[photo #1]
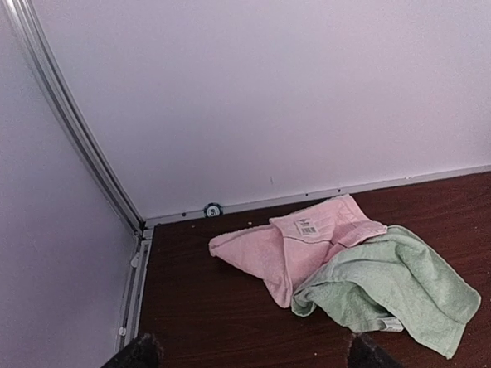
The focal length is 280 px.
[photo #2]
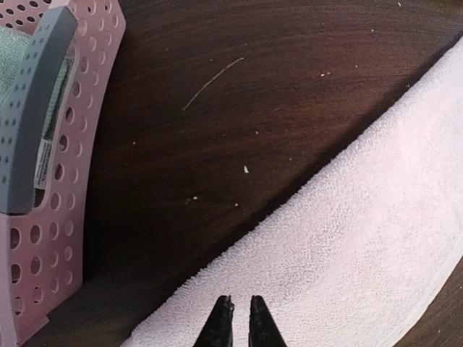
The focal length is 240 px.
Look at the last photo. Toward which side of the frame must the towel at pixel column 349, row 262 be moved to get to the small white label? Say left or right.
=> left
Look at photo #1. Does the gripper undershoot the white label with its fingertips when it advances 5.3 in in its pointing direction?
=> Yes
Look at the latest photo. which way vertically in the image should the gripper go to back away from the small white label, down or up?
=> down
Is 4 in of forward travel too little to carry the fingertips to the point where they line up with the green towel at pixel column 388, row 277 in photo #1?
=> Yes
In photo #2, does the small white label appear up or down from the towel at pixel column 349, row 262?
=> up
